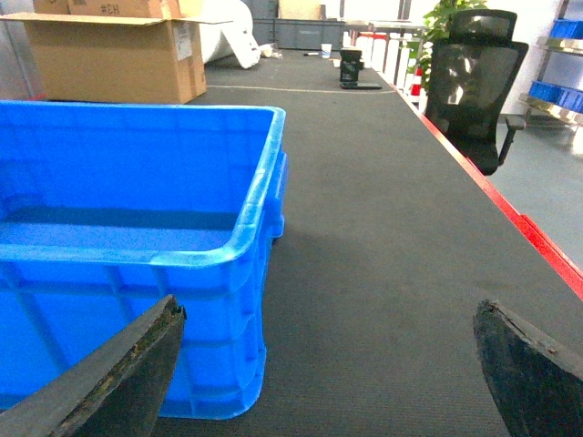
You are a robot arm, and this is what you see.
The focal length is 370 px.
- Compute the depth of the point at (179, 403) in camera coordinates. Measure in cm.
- 27.1 cm
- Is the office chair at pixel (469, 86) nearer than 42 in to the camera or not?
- No
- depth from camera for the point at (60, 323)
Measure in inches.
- 8.9 in
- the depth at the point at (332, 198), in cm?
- 63.9 cm
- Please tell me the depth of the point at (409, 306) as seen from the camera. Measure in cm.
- 40.6 cm
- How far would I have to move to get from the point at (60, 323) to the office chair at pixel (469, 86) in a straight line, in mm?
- 2203 mm
